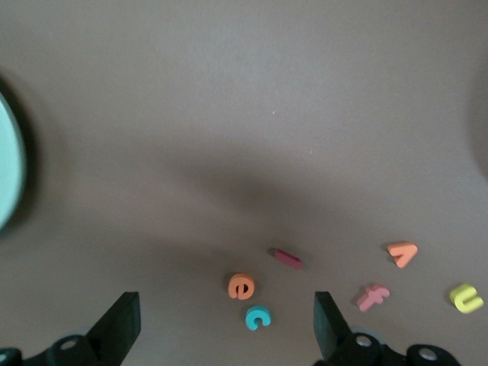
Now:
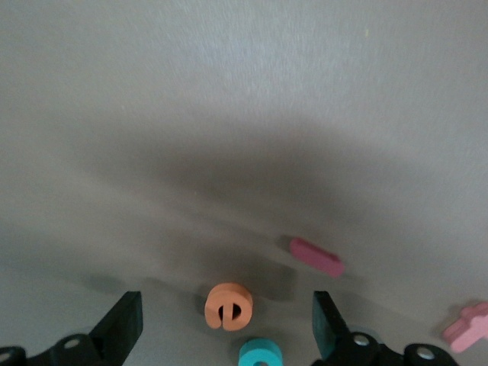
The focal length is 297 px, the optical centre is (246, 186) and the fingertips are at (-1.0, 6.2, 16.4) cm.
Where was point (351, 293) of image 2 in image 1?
[307, 280]
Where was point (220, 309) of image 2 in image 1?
[236, 287]
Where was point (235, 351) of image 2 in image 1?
[244, 312]
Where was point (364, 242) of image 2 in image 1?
[312, 252]
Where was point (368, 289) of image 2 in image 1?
[316, 278]
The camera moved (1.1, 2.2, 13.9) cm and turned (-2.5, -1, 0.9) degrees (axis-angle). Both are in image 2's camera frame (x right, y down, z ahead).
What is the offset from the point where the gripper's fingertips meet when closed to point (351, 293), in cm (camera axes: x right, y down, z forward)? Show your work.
In image 1: (307, 280)
Lens distortion: small
Without the rotation = (307, 280) rotated by (2.5, 1, -0.9) degrees = (313, 265)
Parallax in x = 313 − 351 = -38 px
Pixels from centre = 313 − 246 = 67 px
Depth = (focal length × move right − pixels from centre × move ahead) / parallax = (297 × 1.1 − 67 × 13.9) / (-38) = (326.7 − 931.3) / (-38) = -604.6 / (-38) = 15.9 cm
Right of the camera = (x − centre x) × depth / focal length = (351 − 246) × 15.9 / 297 = 5.6 cm
Down from the camera = (y − centre y) × depth / focal length = (293 − 186) × 15.9 / 297 = 5.7 cm
From the fingertips = (right, down, depth) − fingertips = (5.6, 5.7, 15.9) − (-1.0, 6.2, 16.4) = (6.6, -0.5, -0.5) cm
Would the fingertips close on that exact spot? no
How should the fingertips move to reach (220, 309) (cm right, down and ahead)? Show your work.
In image 1: (236, 287)
Lens distortion: small
Without the rotation = (236, 287) rotated by (2.5, 1, -0.9) degrees = (243, 273)
Parallax in y = 273 − 309 = -36 px
Pixels from centre = 273 − 186 = 87 px
Depth = (focal length × move down − pixels from centre × move ahead) / parallax = (297 × 2.2 − 87 × 13.9) / (-36) = (653.4 − 1209.3) / (-36) = -555.9 / (-36) = 15.4 cm
Right of the camera = (x − centre x) × depth / focal length = (220 − 246) × 15.4 / 297 = -1.3 cm
Down from the camera = (y − centre y) × depth / focal length = (309 − 186) × 15.4 / 297 = 6.4 cm
From the fingertips = (right, down, depth) − fingertips = (-1.3, 6.4, 15.4) − (-1.0, 6.2, 16.4) = (-0.3, 0.2, -1.0) cm
Would the fingertips close on that exact spot? yes
